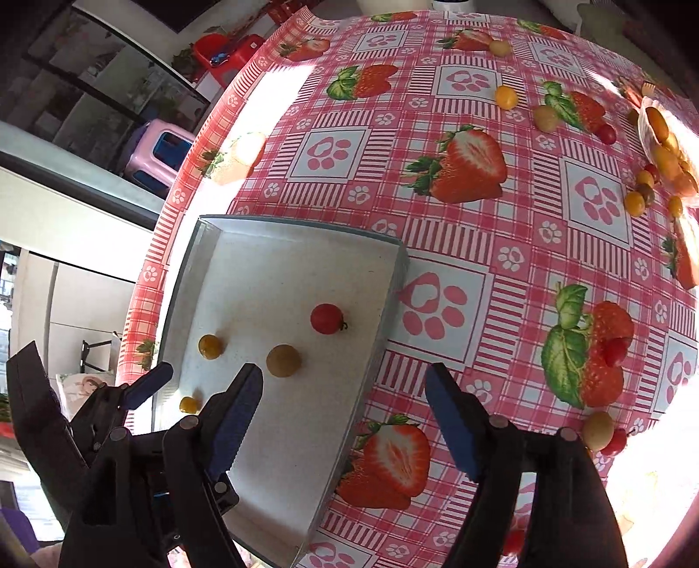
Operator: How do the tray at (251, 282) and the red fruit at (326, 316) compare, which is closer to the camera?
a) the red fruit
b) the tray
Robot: a
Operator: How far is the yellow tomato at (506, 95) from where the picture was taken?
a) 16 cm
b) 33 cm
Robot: a
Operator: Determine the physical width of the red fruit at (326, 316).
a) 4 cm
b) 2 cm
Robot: b
